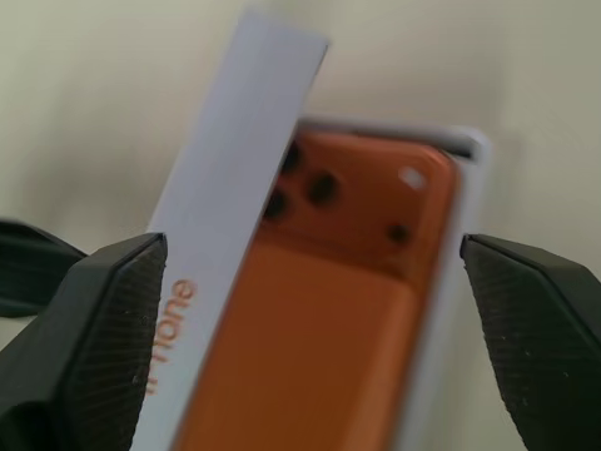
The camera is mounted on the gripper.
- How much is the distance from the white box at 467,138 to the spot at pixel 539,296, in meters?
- 0.110 meters
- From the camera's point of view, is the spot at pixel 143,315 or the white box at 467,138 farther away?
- the white box at 467,138
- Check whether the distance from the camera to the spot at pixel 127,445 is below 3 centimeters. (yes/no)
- no
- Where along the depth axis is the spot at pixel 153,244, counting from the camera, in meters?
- 0.094 meters
